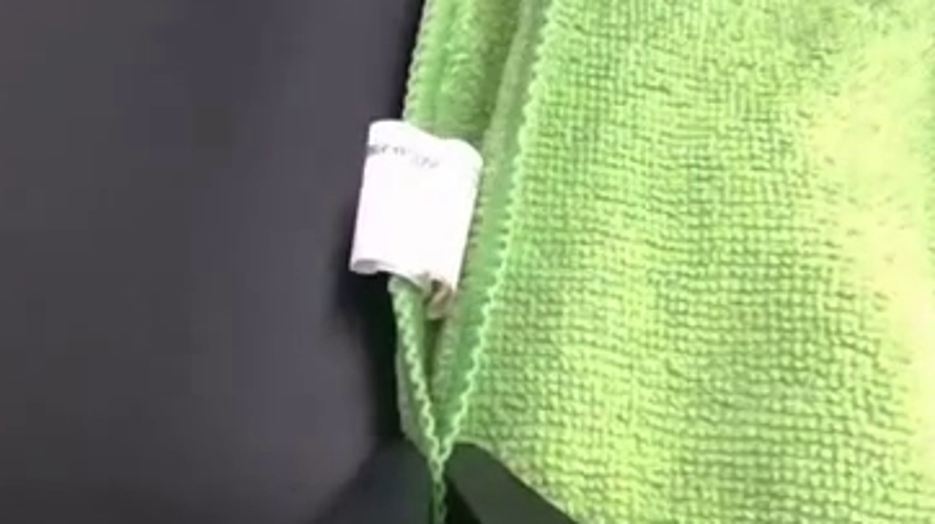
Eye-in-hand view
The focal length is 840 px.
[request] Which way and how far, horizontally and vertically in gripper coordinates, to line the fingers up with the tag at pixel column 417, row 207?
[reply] 0.2 cm left and 3.0 cm up.
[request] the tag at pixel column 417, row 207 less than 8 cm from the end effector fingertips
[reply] Yes.
